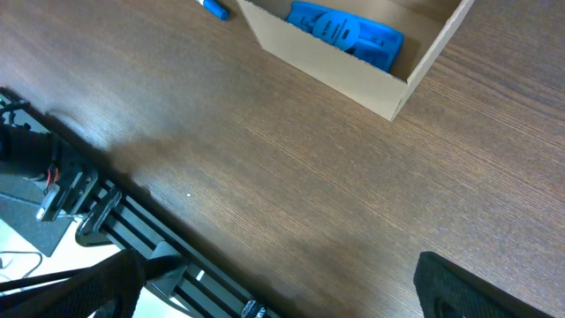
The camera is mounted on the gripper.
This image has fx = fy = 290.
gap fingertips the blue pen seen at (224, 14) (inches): 15
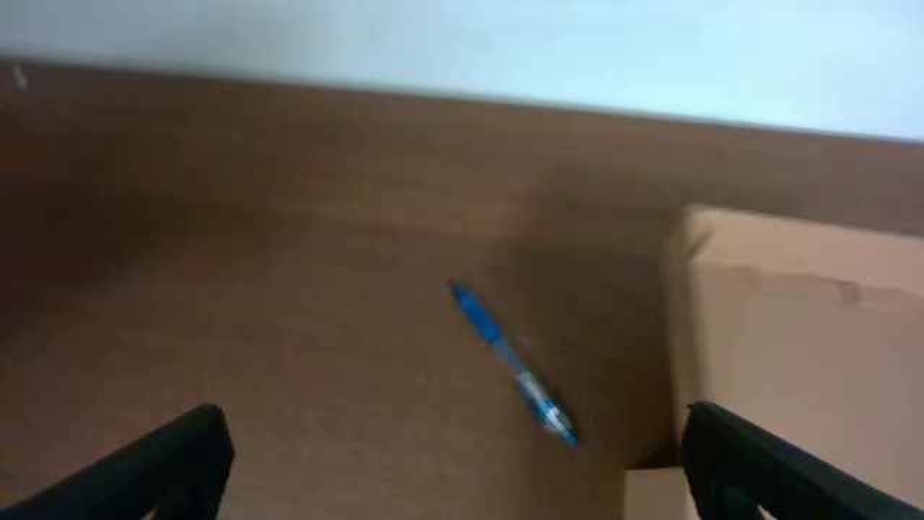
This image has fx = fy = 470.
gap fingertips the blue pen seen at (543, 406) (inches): 10
